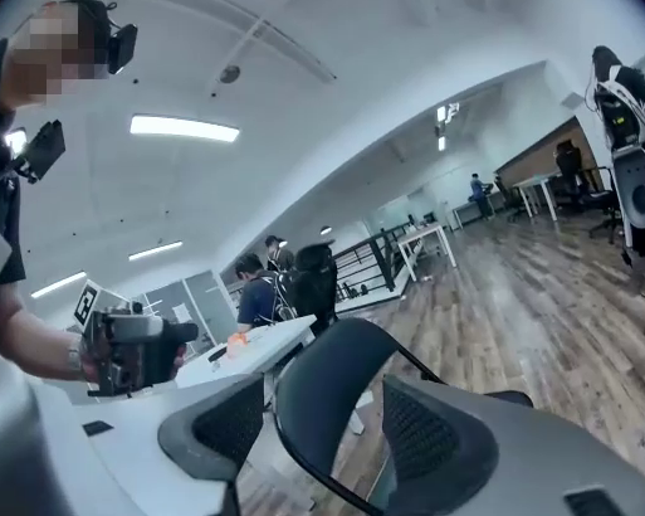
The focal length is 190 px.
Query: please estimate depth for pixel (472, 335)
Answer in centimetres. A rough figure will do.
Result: 114 cm.
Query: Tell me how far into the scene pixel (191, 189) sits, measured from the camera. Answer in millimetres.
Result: 3547 mm.
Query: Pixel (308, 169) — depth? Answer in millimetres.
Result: 3032 mm.
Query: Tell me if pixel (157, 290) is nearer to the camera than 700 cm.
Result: Yes.
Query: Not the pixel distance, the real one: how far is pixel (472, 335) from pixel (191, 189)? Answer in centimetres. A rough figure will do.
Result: 505 cm.
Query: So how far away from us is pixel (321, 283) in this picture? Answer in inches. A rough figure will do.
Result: 48 in.
